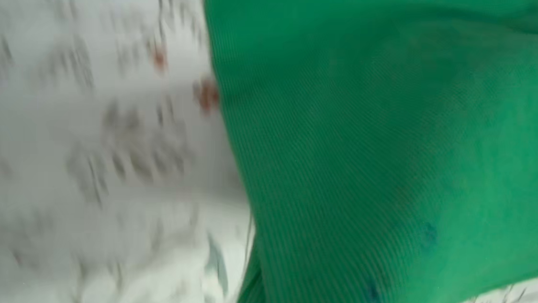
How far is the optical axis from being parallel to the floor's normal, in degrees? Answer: 18 degrees
